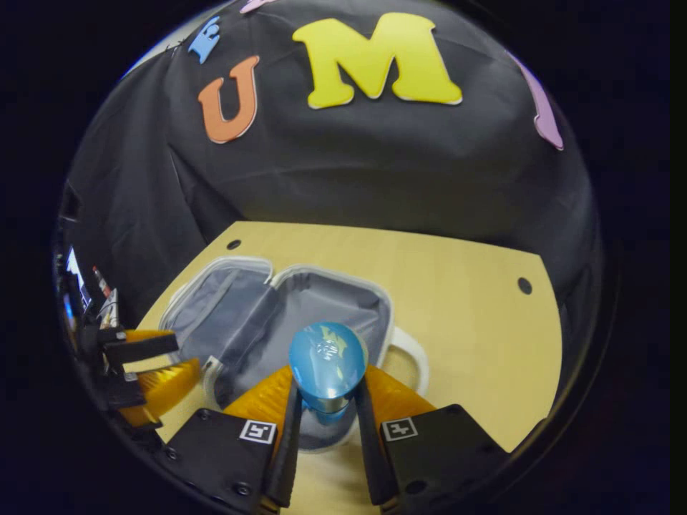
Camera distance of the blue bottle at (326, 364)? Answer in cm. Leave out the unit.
8.7

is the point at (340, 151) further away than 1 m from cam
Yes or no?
no

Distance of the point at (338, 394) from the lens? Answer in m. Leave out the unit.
0.080

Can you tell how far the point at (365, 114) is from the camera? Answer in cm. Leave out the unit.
45.7

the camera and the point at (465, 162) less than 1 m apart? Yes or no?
yes

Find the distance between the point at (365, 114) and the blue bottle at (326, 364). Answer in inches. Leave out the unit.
22.5

